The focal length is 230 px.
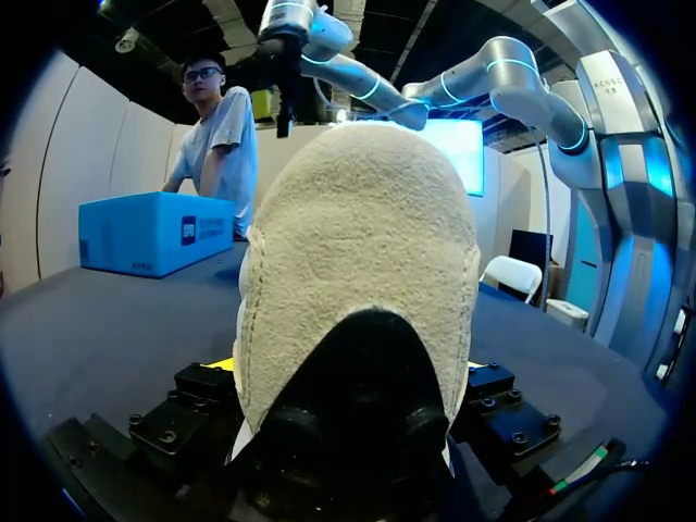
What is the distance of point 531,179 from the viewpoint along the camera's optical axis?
2.172 m

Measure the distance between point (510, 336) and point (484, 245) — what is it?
7.639 feet

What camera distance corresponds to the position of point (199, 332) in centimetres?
17.1

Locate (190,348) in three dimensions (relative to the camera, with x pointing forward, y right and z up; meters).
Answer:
(0.144, -0.124, -0.066)

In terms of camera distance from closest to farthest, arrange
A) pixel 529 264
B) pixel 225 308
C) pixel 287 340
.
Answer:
1. pixel 287 340
2. pixel 225 308
3. pixel 529 264

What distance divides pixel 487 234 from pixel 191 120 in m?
5.255

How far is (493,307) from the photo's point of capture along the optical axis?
1.005 ft

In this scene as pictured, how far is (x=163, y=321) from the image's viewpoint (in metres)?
0.172

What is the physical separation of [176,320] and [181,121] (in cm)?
506.2

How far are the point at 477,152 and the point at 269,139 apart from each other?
2044mm

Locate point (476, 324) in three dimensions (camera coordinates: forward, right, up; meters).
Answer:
(0.242, 0.159, -0.071)

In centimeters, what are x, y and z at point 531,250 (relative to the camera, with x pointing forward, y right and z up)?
(182.5, 193.1, 16.1)

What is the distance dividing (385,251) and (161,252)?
1.258 feet

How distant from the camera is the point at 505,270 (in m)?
1.065

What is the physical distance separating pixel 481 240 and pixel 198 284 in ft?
8.082

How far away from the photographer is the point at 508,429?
3.8 cm

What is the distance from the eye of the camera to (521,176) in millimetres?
2111

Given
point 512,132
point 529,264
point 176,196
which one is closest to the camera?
point 176,196

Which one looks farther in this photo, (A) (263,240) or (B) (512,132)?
(B) (512,132)

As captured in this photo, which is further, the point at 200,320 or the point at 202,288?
the point at 202,288

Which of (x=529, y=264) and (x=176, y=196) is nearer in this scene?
(x=176, y=196)

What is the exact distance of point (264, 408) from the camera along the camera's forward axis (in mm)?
52

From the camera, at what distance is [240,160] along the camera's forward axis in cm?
78.7
